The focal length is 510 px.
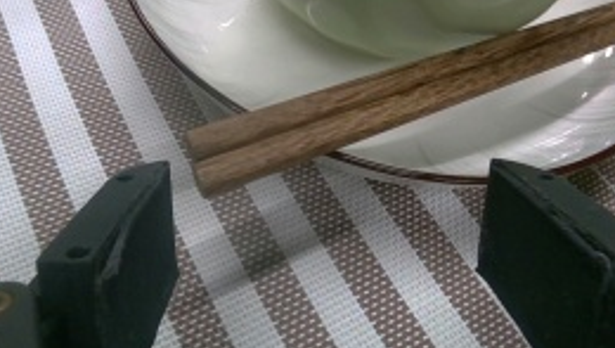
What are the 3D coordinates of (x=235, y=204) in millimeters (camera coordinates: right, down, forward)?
(-21, 9, 146)

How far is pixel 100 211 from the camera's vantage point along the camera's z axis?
0.076m

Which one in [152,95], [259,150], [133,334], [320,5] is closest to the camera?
[133,334]

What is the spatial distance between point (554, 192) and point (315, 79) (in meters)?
0.102

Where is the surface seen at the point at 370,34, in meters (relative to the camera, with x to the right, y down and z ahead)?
(0.017, -0.039, 0.142)

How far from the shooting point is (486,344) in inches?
5.42

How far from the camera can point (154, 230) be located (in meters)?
0.085

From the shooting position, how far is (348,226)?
149 mm

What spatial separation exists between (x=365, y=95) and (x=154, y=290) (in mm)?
68

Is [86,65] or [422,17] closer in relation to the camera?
[422,17]

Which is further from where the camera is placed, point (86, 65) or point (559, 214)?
point (86, 65)

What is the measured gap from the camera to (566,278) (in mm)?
77

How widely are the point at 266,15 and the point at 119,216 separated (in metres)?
0.128

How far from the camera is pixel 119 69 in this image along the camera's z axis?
16.3 centimetres

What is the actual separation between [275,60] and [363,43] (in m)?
0.037

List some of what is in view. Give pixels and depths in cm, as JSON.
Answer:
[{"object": "smaller white plate", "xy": [275, 58], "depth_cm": 17.5}]

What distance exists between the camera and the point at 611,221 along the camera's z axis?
3.04 inches

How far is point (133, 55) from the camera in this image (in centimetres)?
16.7
